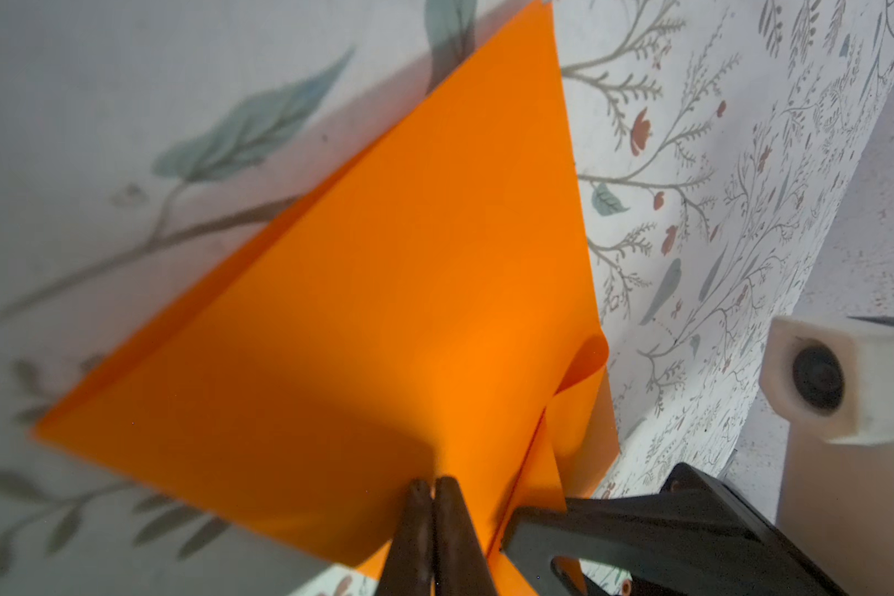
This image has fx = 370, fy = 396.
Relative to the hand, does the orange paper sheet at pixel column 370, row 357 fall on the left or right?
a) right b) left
b)
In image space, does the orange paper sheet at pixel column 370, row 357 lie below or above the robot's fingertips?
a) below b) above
b)
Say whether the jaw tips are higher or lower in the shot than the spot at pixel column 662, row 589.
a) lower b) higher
b)
